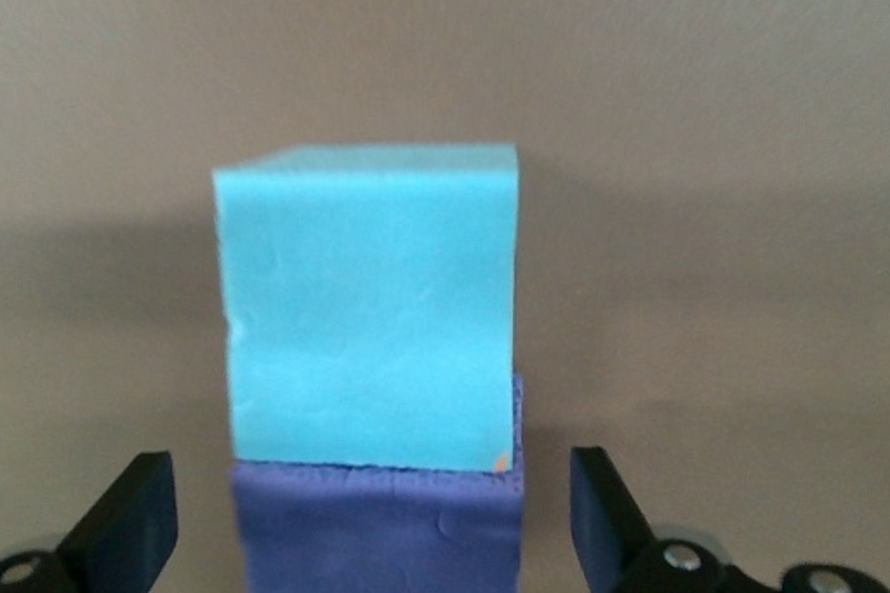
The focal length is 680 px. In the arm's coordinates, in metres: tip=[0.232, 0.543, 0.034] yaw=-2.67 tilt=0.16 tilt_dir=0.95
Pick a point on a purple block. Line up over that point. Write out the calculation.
Purple block: pixel (352, 548)
Where the gripper would land: (375, 458)
Error right in the picture ≈ 0.001 m
Error up in the picture ≈ -0.004 m
Picture right, in the arm's axes = (cos(yaw), sin(yaw)) = (cos(-2.67), sin(-2.67)) = (-0.891, -0.454)
Picture up, in the arm's axes = (-sin(yaw), cos(yaw)) = (0.454, -0.891)
Move = error right * picture right + error up * picture up = 0.001 * (-0.891, -0.454) + (-0.004) * (0.454, -0.891) = (-0.003, 0.003) m
Target = tip + move = (0.232, 0.543) + (-0.003, 0.003) = (0.229, 0.546) m
Length of the move = sqrt((-0.003)^2 + 0.003^2) = 0.004 m
Lined up already (within 0.02 m)? 0.004 < 0.02, so yes
